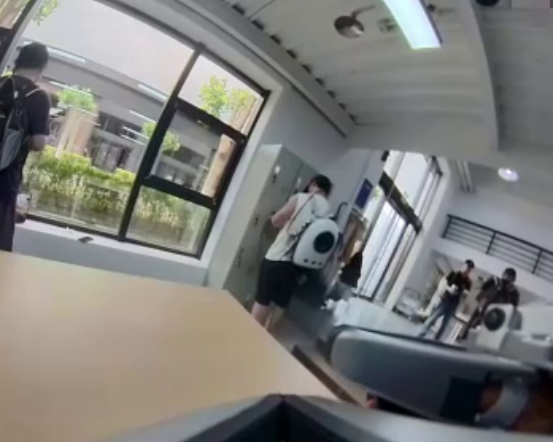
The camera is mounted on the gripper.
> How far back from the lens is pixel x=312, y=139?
114.2 inches or so.
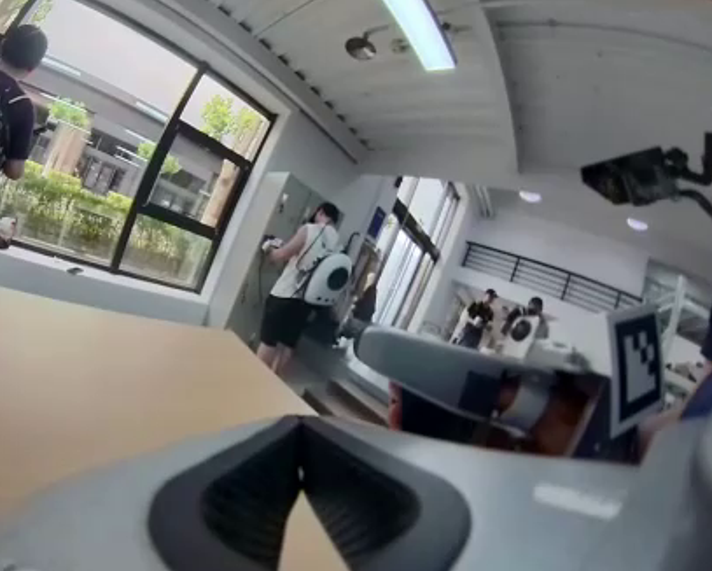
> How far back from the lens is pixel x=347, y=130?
110.1 inches or so.
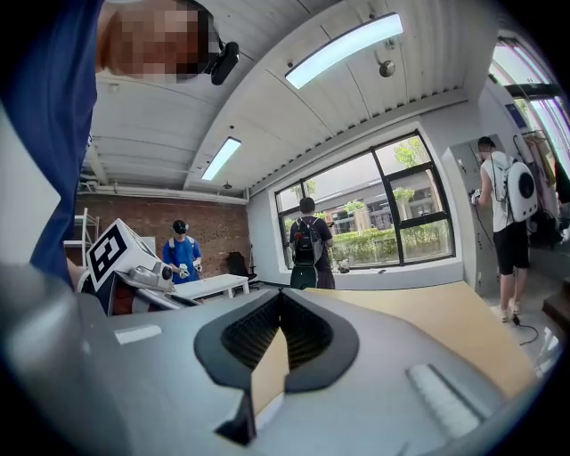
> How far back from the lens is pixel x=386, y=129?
60.3 inches or so.
